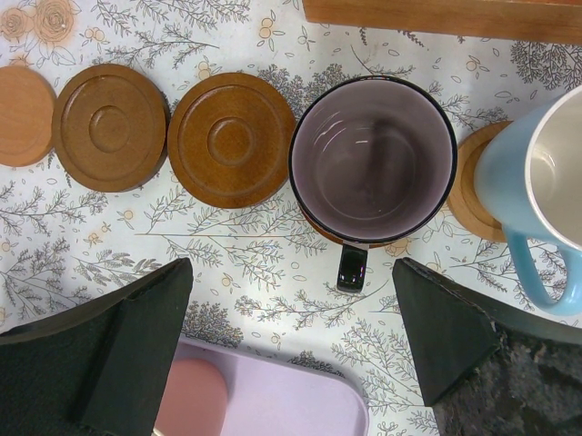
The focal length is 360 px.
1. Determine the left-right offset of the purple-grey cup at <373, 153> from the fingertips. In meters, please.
Right by 0.060 meters.
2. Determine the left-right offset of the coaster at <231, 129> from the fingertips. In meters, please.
Left by 0.051 meters.
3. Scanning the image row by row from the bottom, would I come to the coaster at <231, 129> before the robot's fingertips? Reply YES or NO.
NO.
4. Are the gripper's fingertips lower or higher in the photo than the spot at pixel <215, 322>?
Higher.
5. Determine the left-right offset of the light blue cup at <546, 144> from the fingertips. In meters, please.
Right by 0.177 meters.
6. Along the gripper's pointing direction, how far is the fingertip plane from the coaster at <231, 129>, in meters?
0.162 meters.
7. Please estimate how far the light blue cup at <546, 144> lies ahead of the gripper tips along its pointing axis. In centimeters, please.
11.9 centimeters.
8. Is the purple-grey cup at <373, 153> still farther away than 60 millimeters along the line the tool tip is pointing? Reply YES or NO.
YES.
